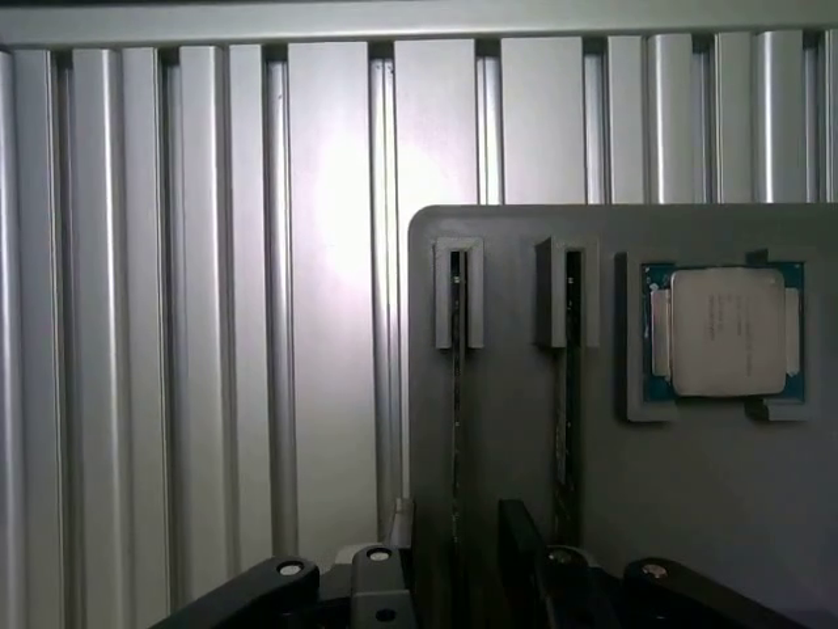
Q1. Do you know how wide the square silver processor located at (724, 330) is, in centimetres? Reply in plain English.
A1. The real-world width of the square silver processor located at (724, 330) is close to 3.8 cm.

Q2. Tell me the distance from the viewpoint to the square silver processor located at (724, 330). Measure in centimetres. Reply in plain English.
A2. The depth of the square silver processor located at (724, 330) is 16.8 cm.

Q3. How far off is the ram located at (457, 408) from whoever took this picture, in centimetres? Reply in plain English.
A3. The camera sees the ram located at (457, 408) at a depth of 17.8 cm.

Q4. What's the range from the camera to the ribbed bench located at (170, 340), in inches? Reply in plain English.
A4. The distance from the camera to the ribbed bench located at (170, 340) is 7.6 in.

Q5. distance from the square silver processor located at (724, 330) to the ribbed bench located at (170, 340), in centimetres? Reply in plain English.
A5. The distance separating the square silver processor located at (724, 330) and the ribbed bench located at (170, 340) is roughly 19.5 cm.

